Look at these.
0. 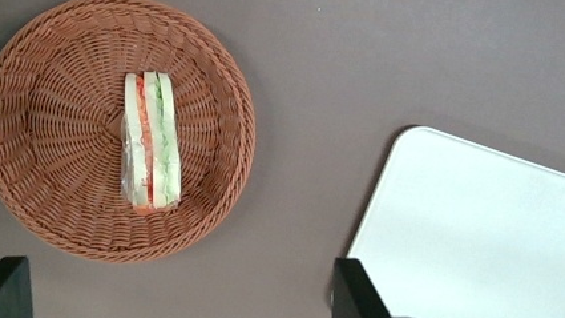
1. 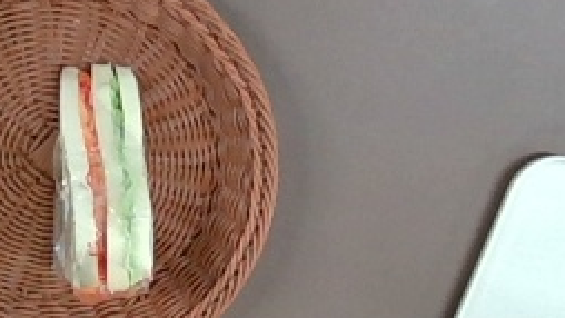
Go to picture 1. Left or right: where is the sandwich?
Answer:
left
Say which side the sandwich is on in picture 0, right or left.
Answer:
left
